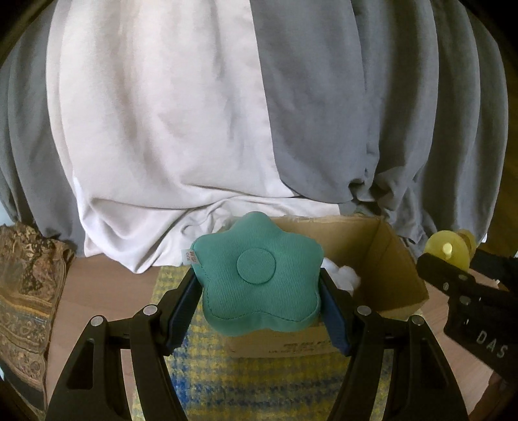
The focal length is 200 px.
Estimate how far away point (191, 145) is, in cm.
30.7
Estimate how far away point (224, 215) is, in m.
0.46
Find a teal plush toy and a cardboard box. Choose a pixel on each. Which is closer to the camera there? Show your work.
Teal plush toy: pixel (258, 272), depth ≈ 10.0 cm
Cardboard box: pixel (364, 243), depth ≈ 28.8 cm
Comparison: 10.0 < 28.8
Answer: teal plush toy
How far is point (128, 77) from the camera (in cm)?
20.0
